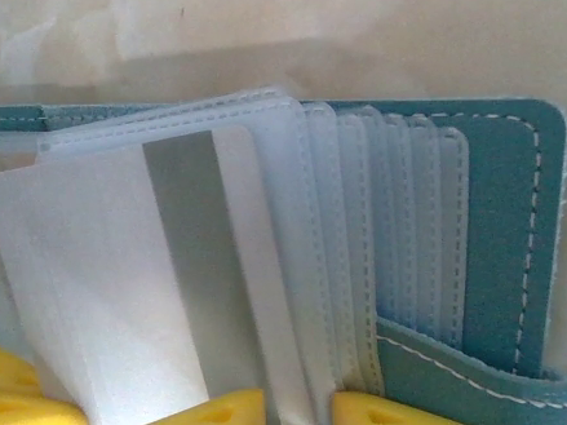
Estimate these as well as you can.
### From pixel 215,218, how far is pixel 105,407 (meters)?
Around 0.048m

### Give me the depth of pixel 504,404. Measure in meters.
Around 0.072m

### Give the depth of pixel 315,358 relative to the camera. Measure in meters.
Around 0.084m

### For this image, determine the depth of pixel 257,123. Measure in meters.
Around 0.077m

### Please give distance of pixel 504,404 from pixel 315,358. Measure in meters.
Around 0.030m

### Check which of pixel 105,407 and pixel 501,311 is farther from the camera.
Pixel 105,407

### In this picture, how far from the camera is pixel 26,247 (meters)?
Around 0.093m

